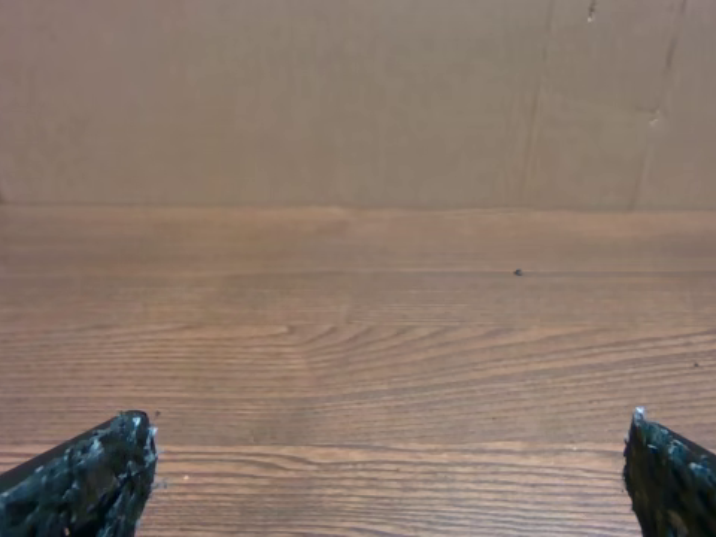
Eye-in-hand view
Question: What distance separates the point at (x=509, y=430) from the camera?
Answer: 0.303 m.

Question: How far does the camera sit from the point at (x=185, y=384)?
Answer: 0.357 m.

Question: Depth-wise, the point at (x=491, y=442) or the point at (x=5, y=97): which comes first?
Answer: The point at (x=491, y=442).

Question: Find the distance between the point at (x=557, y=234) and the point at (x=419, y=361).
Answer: 0.275 m.

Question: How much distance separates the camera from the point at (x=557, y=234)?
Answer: 0.540 m.

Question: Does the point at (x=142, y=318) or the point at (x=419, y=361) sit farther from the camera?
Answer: The point at (x=142, y=318).

